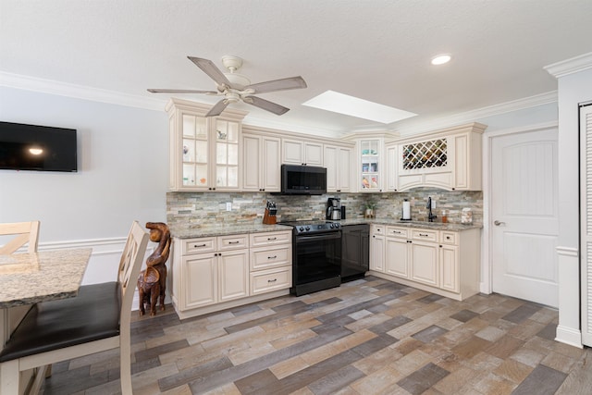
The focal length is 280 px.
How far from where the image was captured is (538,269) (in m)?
3.41

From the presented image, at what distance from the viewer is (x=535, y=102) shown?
335cm

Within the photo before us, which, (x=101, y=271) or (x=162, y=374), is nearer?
(x=162, y=374)

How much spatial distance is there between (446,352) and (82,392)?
2747 millimetres

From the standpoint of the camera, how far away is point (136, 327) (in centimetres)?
281

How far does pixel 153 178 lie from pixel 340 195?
3036 millimetres

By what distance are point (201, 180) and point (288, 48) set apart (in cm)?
184

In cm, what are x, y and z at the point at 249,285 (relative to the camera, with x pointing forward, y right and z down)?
(338, -57, 107)

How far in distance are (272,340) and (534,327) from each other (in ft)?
8.62

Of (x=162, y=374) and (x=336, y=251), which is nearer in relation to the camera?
(x=162, y=374)

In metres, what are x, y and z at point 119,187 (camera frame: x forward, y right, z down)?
(3.22, -2.03, -0.12)

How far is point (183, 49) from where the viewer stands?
2.25 metres

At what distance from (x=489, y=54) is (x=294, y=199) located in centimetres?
295

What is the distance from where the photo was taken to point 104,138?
315 cm

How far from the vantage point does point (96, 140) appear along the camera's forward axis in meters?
3.11

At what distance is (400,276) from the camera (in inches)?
162

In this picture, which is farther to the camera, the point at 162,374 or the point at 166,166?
the point at 166,166

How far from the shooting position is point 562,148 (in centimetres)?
255

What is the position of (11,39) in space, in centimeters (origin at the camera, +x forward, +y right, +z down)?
(210, -214, -119)

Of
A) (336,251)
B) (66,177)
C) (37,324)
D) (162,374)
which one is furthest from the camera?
(336,251)

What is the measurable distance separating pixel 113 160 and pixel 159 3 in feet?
6.82

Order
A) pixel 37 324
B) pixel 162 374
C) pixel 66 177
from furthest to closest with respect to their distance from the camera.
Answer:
pixel 66 177 > pixel 162 374 > pixel 37 324

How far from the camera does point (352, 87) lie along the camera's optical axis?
303 cm
